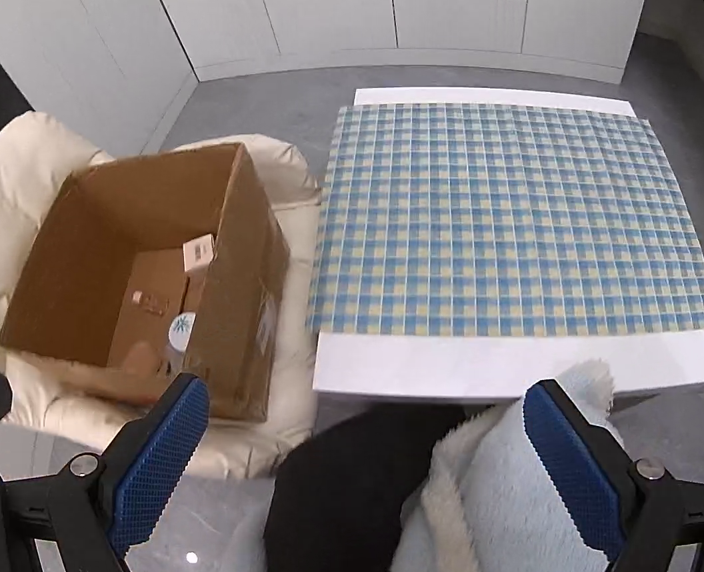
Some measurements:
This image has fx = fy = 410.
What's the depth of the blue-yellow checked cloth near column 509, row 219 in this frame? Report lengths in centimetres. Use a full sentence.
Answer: The distance from the camera to the blue-yellow checked cloth near column 509, row 219 comes out to 54.4 cm.
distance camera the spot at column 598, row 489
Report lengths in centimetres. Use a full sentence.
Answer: The range from the camera to the spot at column 598, row 489 is 6.7 cm.
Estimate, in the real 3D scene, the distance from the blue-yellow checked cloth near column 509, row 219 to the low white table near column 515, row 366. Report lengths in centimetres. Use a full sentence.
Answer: The distance from the blue-yellow checked cloth near column 509, row 219 to the low white table near column 515, row 366 is 21.0 cm.
